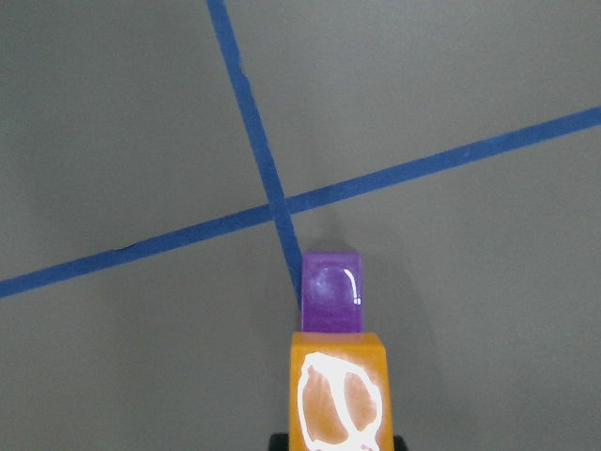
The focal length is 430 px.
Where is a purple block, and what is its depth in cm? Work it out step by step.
Pixel: (331, 290)
Edge pixels: (301, 292), (362, 292)
Apparent size = 362 − 301 = 61 px
Physical size ≈ 3.1 cm
Distance from the camera = focal length × physical size ÷ apparent size = 430 × 3.1 ÷ 61 = 21.9 cm
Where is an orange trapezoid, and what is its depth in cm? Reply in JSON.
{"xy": [340, 396], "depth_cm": 15.2}
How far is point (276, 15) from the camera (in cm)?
24.8
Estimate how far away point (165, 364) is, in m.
0.260
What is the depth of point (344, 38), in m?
0.246
